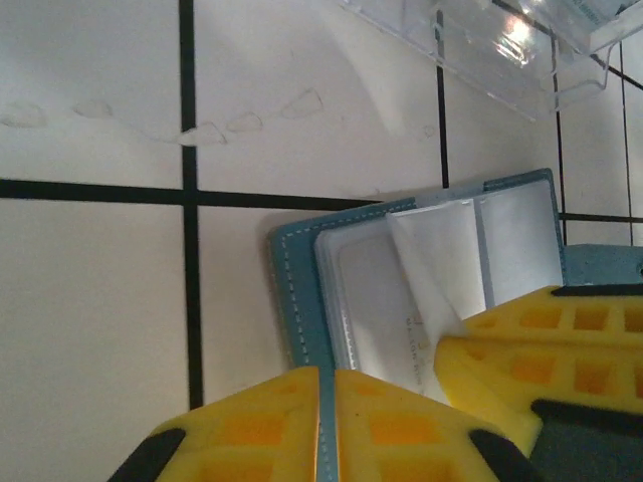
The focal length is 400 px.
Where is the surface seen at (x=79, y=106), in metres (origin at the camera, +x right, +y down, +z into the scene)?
(-0.052, -0.029, 0.085)

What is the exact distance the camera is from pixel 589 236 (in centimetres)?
22.9

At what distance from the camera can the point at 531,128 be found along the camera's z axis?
196 millimetres

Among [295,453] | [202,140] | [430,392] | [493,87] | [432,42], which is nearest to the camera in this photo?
[295,453]

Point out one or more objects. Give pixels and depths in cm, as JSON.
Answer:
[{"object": "pale card", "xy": [374, 301], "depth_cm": 11.8}]

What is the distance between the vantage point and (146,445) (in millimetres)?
61

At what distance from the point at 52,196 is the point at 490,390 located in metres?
0.108

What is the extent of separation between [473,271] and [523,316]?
34mm

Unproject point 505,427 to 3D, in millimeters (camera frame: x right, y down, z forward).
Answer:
(44, 43, 93)

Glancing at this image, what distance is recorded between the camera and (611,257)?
0.608ft

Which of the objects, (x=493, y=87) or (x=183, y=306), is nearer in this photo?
(x=183, y=306)

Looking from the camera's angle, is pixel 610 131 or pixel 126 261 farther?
pixel 610 131

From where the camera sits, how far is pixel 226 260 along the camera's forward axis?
102mm

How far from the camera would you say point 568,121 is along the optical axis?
22.0 centimetres

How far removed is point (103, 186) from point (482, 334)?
10.5 centimetres

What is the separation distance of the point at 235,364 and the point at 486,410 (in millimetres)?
65

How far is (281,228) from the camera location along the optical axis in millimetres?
108

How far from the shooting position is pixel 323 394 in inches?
4.36
